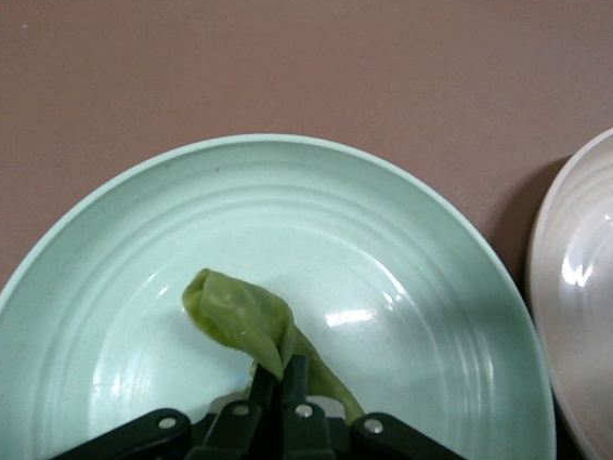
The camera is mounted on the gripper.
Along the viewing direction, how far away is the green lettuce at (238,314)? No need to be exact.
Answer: 13 cm
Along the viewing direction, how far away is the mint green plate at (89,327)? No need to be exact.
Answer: 15 cm
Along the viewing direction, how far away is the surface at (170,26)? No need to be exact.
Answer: 21 cm
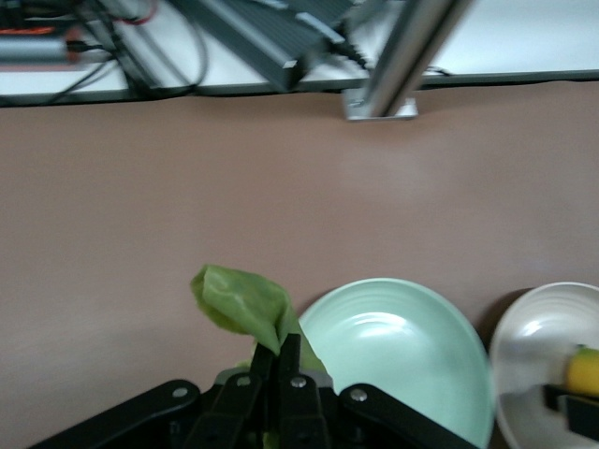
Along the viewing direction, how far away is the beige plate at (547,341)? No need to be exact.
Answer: 37 cm
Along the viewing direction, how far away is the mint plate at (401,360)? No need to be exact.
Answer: 35 cm
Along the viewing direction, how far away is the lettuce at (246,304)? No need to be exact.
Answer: 15 cm
